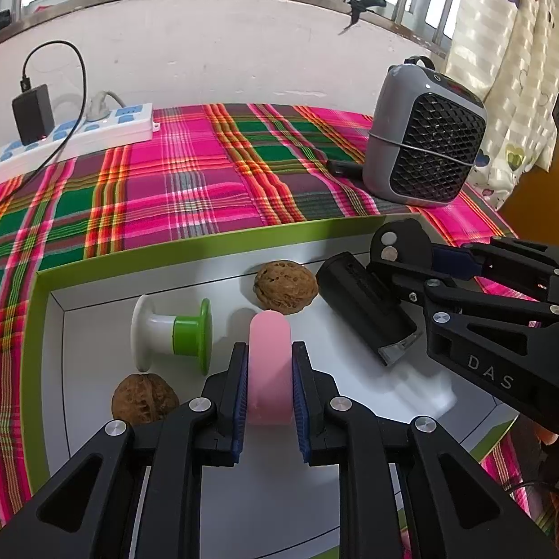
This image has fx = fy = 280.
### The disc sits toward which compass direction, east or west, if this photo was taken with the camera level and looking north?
east

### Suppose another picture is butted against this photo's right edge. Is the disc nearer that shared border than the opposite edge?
yes

